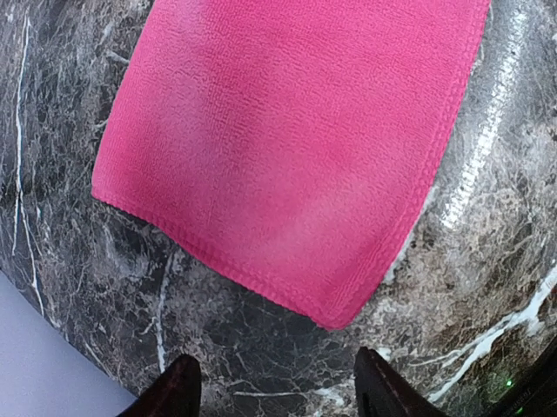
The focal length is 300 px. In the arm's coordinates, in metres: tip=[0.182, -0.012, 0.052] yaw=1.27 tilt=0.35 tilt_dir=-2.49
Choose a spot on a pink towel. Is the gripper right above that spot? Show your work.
Pink towel: pixel (277, 134)
Going straight down, the gripper lands at: (301, 313)
Gap right in the image ≈ -0.009 m
Gap up in the image ≈ 0.077 m
Image right, in the arm's axes = (cos(yaw), sin(yaw)) = (cos(1.27), sin(1.27)) = (0.296, 0.955)
Image up, in the arm's axes = (-sin(yaw), cos(yaw)) = (-0.955, 0.296)
Move = gap right × image right + gap up × image up = -0.009 × (0.296, 0.955) + 0.077 × (-0.955, 0.296) = (-0.076, 0.014) m
Target = tip + move = (0.182, -0.012) + (-0.076, 0.014) = (0.106, 0.002) m
Distance to move = √((-0.076)² + 0.014²) = 0.077 m
Lined up (within 0.02 m)? 0.077 ≥ 0.02, so no
